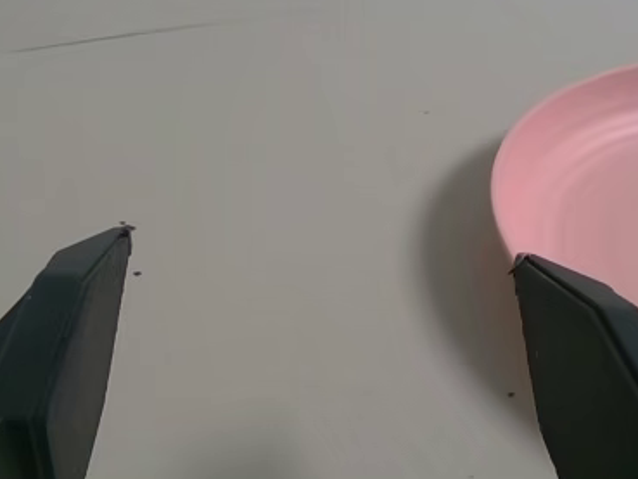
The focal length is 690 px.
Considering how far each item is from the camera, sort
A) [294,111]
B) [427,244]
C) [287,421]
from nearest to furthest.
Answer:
[287,421]
[427,244]
[294,111]

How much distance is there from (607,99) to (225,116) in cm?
15.8

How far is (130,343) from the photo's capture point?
219 millimetres

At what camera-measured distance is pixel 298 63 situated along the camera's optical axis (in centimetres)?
33.9

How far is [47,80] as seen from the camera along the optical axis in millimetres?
350

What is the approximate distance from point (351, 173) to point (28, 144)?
15.3cm

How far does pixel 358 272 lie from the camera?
0.234 m

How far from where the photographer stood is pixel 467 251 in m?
0.237

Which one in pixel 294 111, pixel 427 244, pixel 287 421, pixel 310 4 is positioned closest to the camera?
pixel 287 421

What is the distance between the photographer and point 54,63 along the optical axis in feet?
1.191

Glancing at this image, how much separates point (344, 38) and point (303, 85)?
0.048 meters

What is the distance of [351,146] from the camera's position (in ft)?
0.938

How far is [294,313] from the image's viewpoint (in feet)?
0.731

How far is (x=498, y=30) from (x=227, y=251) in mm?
191

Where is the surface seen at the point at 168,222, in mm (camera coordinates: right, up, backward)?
(-58, 7, -261)

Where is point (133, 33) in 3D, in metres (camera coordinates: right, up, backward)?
(-0.105, 0.117, -0.380)

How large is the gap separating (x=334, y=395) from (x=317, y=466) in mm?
23

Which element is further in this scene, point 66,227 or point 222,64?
point 222,64

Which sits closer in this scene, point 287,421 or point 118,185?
point 287,421

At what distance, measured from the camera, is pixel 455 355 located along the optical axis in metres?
0.206

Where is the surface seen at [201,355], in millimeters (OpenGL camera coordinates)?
(-37, -36, -213)

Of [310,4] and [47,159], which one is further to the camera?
[310,4]

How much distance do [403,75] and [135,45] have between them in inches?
5.91
